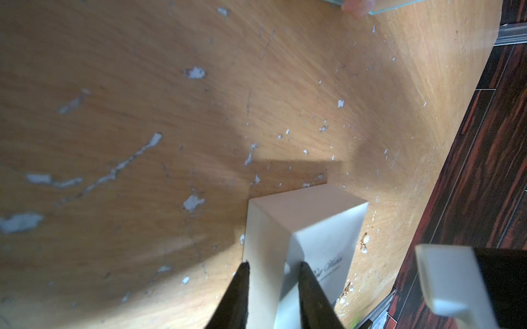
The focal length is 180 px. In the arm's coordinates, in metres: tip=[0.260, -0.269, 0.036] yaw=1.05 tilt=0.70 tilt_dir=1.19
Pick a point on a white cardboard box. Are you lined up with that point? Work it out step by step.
White cardboard box: at (302, 216)
Where the gripper would land if it went straight down: (267, 269)
Offset right in the image ~ 0.020 m
Offset up in the image ~ 0.023 m
Image right, in the arm's axes = (cos(yaw), sin(yaw)) = (cos(1.05), sin(1.05)) = (0.498, 0.867)
Image up, in the arm's axes = (-sin(yaw), cos(yaw)) = (-0.867, 0.498)
Move = offset right * image right + offset up * image up = 0.020 * (0.498, 0.867) + 0.023 * (-0.867, 0.498) = (-0.010, 0.029) m
Target = tip + move = (0.260, -0.269) + (-0.010, 0.029) = (0.250, -0.240) m
Distance to move = sqrt((-0.010)**2 + 0.029**2) = 0.031 m
Lined up (within 0.02 m)? 0.031 >= 0.02, so no
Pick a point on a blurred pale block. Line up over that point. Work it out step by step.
Blurred pale block: at (447, 284)
Where the gripper would land if it went straight down: (267, 269)
Offset right in the image ~ 0.060 m
Offset up in the image ~ 0.000 m
Image right, in the arm's axes = (cos(yaw), sin(yaw)) = (cos(1.05), sin(1.05)) = (0.498, 0.867)
Image up, in the arm's axes = (-sin(yaw), cos(yaw)) = (-0.867, 0.498)
Move = offset right * image right + offset up * image up = 0.060 * (0.498, 0.867) + 0.000 * (-0.867, 0.498) = (0.030, 0.052) m
Target = tip + move = (0.260, -0.269) + (0.030, 0.052) = (0.290, -0.217) m
Distance to move = sqrt(0.030**2 + 0.052**2) = 0.060 m
Lined up before moving (within 0.02 m)? 0.060 >= 0.02, so no
